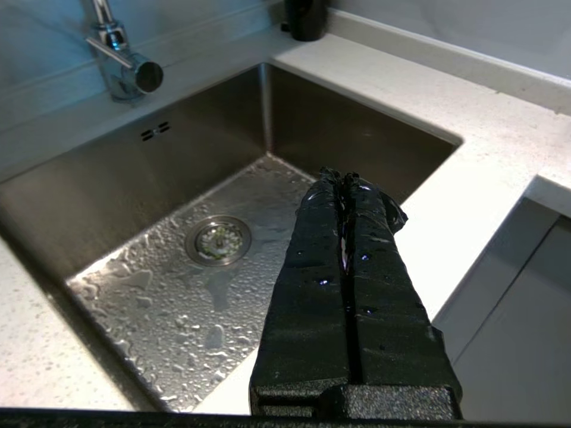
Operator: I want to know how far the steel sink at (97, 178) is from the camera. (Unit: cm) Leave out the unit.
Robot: 58.7
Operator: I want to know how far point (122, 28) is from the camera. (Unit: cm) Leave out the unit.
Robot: 55.2
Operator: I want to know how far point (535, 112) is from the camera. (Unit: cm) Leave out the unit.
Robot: 57.6
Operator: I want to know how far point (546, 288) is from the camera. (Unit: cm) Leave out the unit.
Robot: 57.4
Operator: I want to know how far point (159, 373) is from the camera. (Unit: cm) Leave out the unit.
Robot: 52.9
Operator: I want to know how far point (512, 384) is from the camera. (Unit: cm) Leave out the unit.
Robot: 75.8
